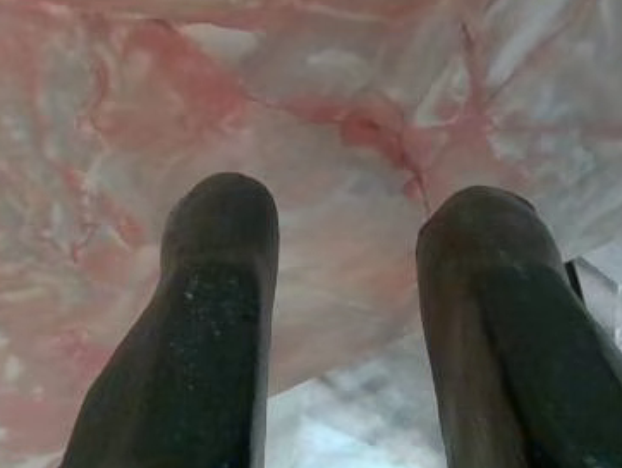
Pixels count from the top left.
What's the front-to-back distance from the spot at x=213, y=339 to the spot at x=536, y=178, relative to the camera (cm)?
Just about 37.3 cm.

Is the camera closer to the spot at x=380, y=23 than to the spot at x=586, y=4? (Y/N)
Y

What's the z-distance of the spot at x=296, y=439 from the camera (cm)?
Estimated at 76.8 cm.

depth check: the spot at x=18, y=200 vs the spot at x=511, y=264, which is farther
the spot at x=18, y=200

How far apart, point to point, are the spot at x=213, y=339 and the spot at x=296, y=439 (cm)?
Roughly 73.6 cm in a straight line.

